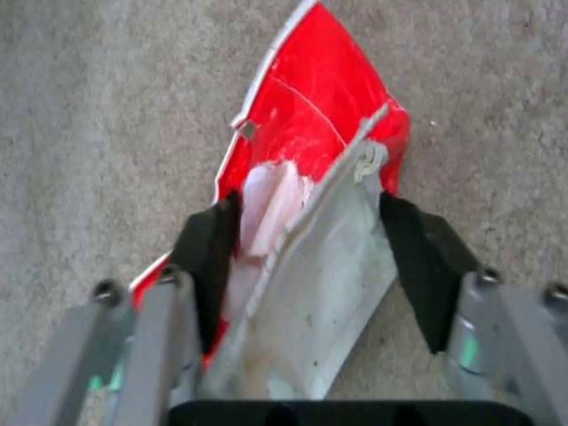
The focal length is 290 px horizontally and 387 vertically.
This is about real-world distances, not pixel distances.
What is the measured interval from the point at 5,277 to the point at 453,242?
10.30 inches

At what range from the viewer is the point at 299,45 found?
127 mm

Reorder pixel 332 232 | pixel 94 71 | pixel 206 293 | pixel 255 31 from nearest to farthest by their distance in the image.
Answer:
pixel 206 293, pixel 332 232, pixel 255 31, pixel 94 71

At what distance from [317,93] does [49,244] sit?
18.4 centimetres

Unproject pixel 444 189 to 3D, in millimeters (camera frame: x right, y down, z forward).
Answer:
(70, -8, 126)

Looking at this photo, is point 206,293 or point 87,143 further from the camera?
point 87,143

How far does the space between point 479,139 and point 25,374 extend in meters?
0.275

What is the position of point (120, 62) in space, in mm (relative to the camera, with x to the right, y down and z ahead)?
(-102, -71, 177)

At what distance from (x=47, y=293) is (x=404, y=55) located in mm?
232

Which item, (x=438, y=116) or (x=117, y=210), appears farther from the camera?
(x=117, y=210)

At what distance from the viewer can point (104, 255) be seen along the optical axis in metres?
0.171

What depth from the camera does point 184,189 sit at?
0.524 ft

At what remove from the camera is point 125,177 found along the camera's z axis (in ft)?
0.560

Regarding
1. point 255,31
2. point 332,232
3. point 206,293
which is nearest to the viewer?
point 206,293

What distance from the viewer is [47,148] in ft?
0.620

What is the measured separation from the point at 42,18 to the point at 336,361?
253 millimetres

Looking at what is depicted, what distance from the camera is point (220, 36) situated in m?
0.160

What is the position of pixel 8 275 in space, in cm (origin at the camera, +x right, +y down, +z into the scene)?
(-18.4, 3.1, 19.1)

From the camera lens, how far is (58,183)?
0.606 feet

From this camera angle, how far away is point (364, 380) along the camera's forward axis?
129 mm

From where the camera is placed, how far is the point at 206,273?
0.281 feet

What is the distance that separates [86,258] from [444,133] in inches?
8.03

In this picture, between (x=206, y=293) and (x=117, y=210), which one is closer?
(x=206, y=293)
